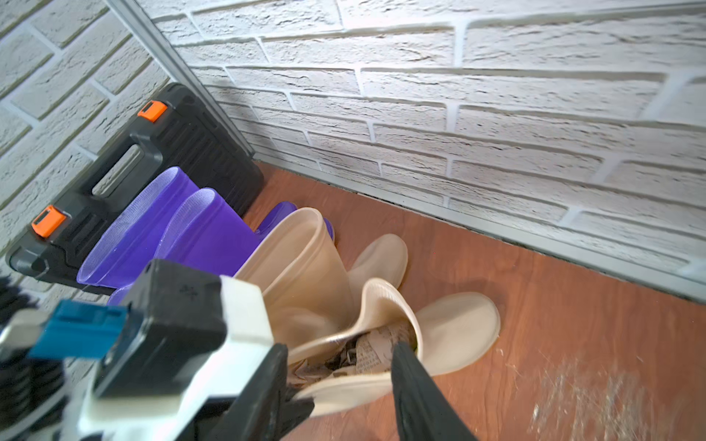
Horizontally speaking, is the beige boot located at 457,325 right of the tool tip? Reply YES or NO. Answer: YES
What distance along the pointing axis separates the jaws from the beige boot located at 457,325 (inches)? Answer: ~7.4 in
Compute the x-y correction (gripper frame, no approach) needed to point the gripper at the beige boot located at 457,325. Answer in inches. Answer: right: 6.4 in, down: 7.7 in
